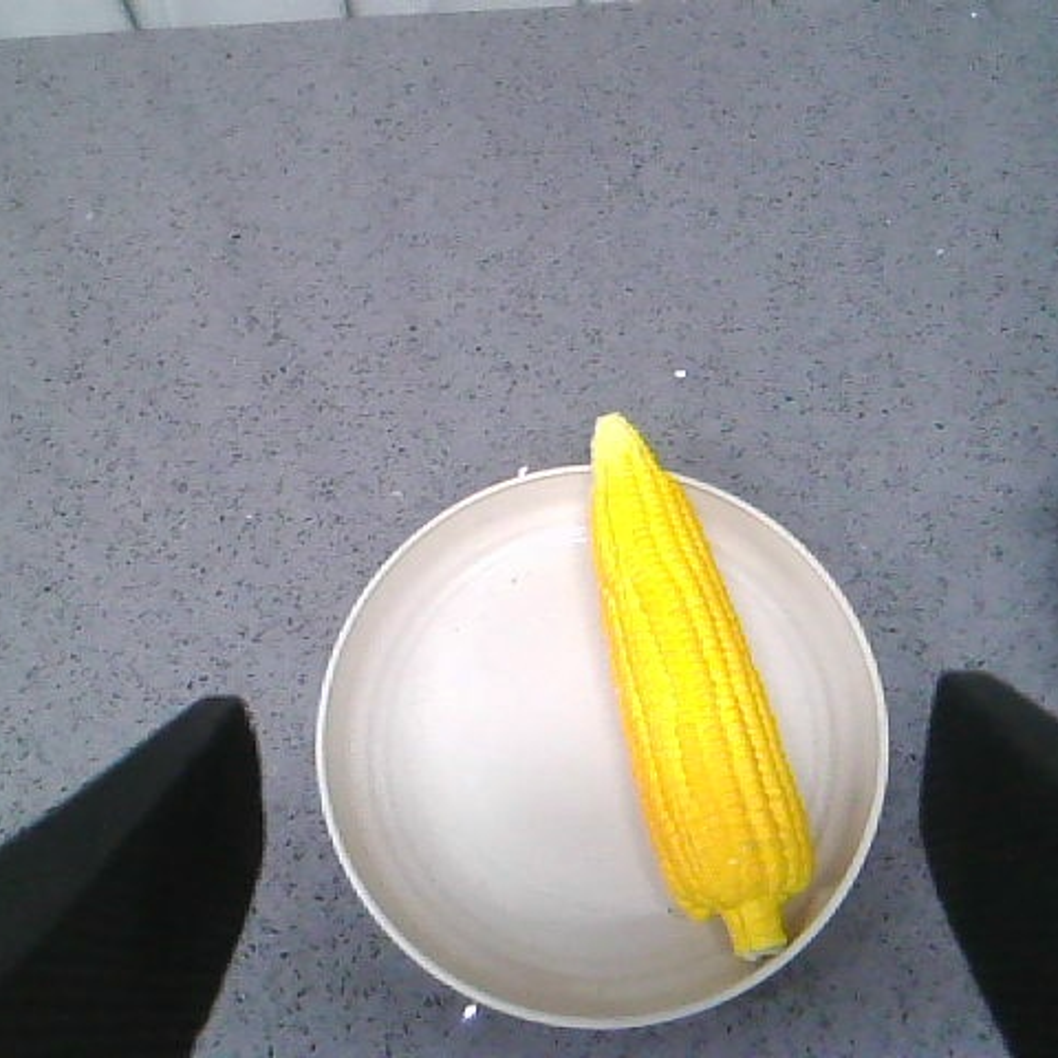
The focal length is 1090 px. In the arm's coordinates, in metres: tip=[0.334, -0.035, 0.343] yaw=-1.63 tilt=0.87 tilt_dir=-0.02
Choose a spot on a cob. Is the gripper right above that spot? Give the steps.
Cob: pixel (726, 814)
Going straight down, the gripper lands at: (608, 965)
Error right in the picture ~ 0.037 m
Error up in the picture ~ 0.039 m
Picture right, in the arm's axes = (cos(yaw), sin(yaw)) = (cos(-1.63), sin(-1.63)) = (-0.059, -0.998)
Picture up, in the arm's axes = (-sin(yaw), cos(yaw)) = (0.998, -0.059)
Move = error right * picture right + error up * picture up = 0.037 * (-0.059, -0.998) + 0.039 * (0.998, -0.059) = (0.037, -0.039) m
Goal = tip + move = (0.334, -0.035) + (0.037, -0.039) = (0.371, -0.074) m
Length of the move = sqrt(0.037**2 + (-0.039)**2) = 0.054 m
Lined up (within 0.02 m)? 0.054 >= 0.02, so no
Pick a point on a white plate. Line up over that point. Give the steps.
White plate: pixel (479, 803)
Going straight down, the gripper lands at: (608, 965)
Error right in the picture ~ -0.044 m
Error up in the picture ~ 0.051 m
Picture right, in the arm's axes = (cos(yaw), sin(yaw)) = (cos(-1.63), sin(-1.63)) = (-0.059, -0.998)
Picture up, in the arm's axes = (-sin(yaw), cos(yaw)) = (0.998, -0.059)
Move = error right * picture right + error up * picture up = -0.044 * (-0.059, -0.998) + 0.051 * (0.998, -0.059) = (0.053, 0.041) m
Goal = tip + move = (0.334, -0.035) + (0.053, 0.041) = (0.387, 0.006) m
Length of the move = sqrt(0.053**2 + 0.041**2) = 0.067 m
Lined up to begin with (within 0.02 m)? 0.067 >= 0.02, so no
